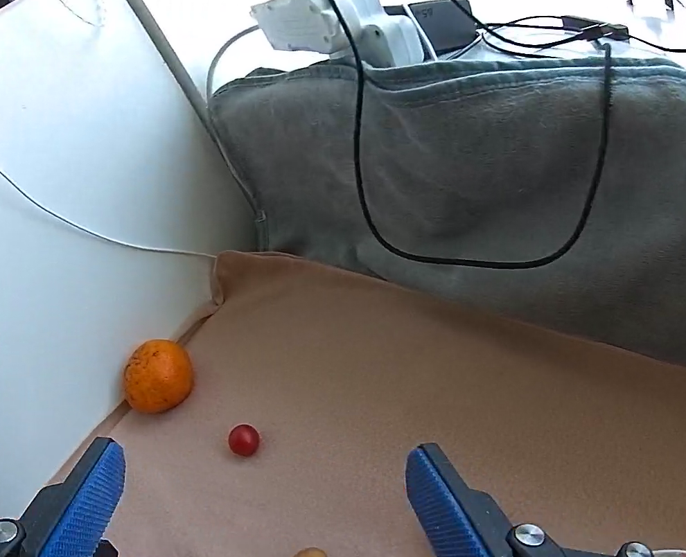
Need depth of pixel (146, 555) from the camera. 25.3 cm
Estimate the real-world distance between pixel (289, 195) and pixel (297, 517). 28.6 cm
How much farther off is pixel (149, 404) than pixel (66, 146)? 4.7 cm
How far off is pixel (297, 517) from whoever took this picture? 25.8 cm
